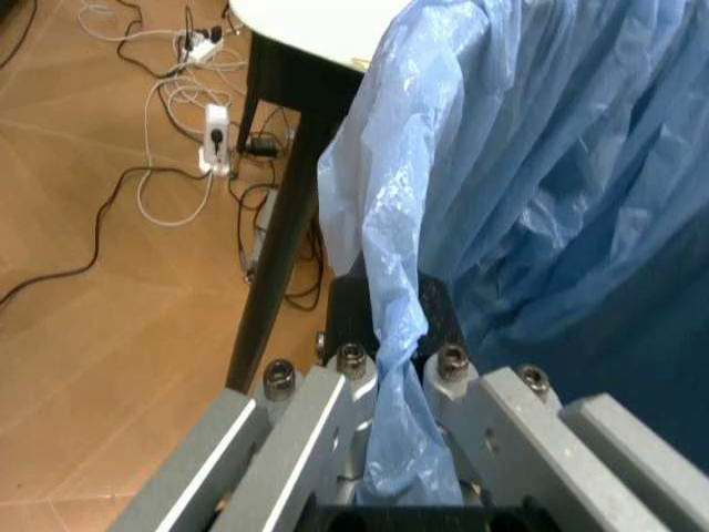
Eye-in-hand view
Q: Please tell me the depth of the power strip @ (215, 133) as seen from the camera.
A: About 114.7cm.
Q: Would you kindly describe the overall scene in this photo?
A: A metal gripper is holding a gathered piece of translucent blue plastic, which spreads out across the right side of the view. On the left is a wooden floor with tangled black and white cables and white power outlets. A table with a white top and dark legs stands near the top of the view.
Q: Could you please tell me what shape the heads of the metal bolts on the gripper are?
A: The bolt heads are round and cylindrical, with a recessed socket in the top.
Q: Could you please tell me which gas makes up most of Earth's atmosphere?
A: Nitrogen
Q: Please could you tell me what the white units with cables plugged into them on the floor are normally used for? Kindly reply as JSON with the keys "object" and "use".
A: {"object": "power strip", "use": "supplying mains electricity to plugged-in devices"}
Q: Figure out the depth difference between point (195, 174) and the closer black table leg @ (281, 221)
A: About 76.7cm.
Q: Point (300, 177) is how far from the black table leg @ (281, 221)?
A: About 5.2cm.
